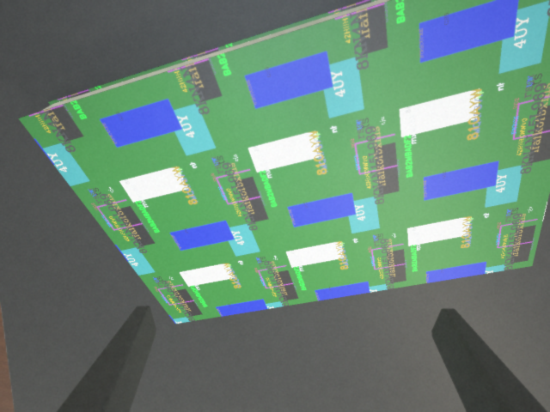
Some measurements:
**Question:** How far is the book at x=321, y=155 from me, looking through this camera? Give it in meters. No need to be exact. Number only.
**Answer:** 0.16

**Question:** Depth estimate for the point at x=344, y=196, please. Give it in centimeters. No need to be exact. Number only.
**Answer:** 18

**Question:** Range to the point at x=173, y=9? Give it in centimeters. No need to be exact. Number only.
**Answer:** 15

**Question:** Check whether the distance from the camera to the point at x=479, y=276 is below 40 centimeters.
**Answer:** Yep.

